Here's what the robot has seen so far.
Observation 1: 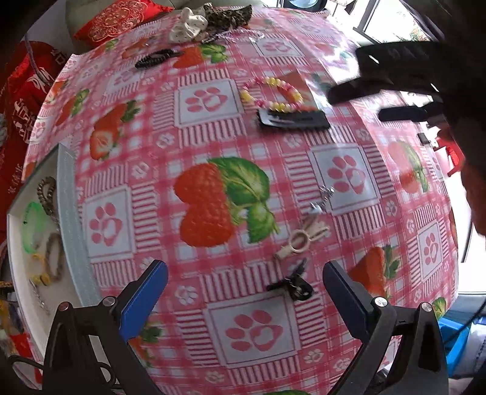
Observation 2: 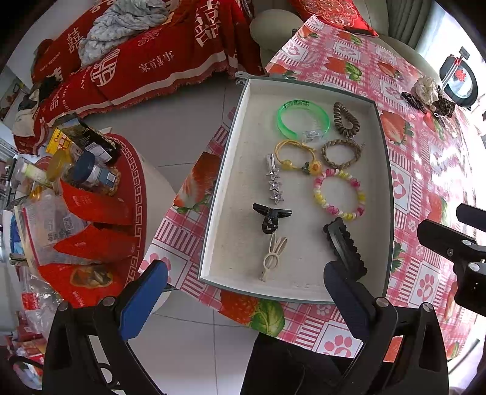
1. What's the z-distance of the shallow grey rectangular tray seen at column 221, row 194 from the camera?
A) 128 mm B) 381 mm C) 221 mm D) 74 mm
C) 221 mm
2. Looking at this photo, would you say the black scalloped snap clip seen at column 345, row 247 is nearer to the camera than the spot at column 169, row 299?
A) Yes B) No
A) Yes
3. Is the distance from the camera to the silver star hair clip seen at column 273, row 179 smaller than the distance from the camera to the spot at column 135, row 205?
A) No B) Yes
B) Yes
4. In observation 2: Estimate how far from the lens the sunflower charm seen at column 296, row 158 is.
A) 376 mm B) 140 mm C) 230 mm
C) 230 mm
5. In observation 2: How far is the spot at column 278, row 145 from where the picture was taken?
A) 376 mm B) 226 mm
B) 226 mm
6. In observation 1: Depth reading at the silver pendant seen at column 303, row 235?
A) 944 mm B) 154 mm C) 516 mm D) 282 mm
B) 154 mm
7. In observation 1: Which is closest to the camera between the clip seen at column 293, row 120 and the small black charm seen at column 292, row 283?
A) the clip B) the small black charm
B) the small black charm
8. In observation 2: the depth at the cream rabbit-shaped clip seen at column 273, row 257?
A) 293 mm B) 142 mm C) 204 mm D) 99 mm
C) 204 mm
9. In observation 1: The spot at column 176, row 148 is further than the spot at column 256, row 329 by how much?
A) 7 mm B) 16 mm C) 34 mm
C) 34 mm
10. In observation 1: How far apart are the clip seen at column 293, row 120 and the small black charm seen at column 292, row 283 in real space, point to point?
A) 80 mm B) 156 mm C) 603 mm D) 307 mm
B) 156 mm
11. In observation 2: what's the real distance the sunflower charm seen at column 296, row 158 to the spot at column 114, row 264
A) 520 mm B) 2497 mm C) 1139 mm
A) 520 mm
